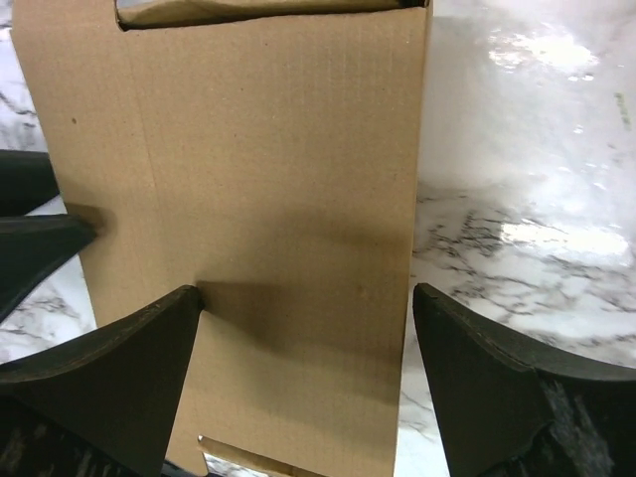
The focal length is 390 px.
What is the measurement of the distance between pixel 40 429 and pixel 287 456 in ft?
0.40

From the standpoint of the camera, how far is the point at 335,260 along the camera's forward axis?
0.401 feet

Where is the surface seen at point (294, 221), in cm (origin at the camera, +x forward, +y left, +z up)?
(12.2, 0.8, 0.6)

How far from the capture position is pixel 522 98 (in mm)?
140

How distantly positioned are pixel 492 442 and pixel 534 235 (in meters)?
0.10

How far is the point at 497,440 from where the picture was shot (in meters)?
0.08

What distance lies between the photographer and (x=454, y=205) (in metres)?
0.16

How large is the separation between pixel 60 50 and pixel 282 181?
89 mm

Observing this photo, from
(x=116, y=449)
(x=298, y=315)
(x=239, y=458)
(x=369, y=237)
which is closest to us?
(x=116, y=449)

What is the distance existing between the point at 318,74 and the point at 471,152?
0.08 m

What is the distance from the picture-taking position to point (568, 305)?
0.16 meters

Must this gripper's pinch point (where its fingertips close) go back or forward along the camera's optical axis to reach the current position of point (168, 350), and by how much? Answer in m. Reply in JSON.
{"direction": "back", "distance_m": 0.031}

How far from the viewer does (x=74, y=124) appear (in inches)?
5.45

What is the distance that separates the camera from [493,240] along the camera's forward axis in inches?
6.34

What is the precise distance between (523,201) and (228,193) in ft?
0.37

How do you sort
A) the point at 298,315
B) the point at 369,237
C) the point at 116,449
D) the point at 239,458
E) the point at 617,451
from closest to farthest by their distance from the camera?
the point at 617,451 < the point at 116,449 < the point at 369,237 < the point at 298,315 < the point at 239,458

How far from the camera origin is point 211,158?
0.12 meters

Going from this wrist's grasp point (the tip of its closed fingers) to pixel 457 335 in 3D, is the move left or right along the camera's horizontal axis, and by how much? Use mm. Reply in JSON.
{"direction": "right", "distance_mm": 42}

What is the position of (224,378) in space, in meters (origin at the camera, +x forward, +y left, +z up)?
(0.160, 0.040, -0.057)

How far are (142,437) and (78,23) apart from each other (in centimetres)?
12.6

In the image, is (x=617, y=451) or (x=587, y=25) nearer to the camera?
(x=617, y=451)

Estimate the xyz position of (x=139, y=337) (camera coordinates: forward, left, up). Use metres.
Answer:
(0.100, 0.047, -0.025)

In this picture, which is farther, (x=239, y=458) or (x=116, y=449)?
(x=239, y=458)

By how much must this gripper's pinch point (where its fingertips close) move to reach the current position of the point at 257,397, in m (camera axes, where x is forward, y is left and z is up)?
(0.009, 0.019, -0.044)

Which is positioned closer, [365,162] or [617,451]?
[617,451]

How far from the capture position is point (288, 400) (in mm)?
153

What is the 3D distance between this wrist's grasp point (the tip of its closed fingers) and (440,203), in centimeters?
6.7
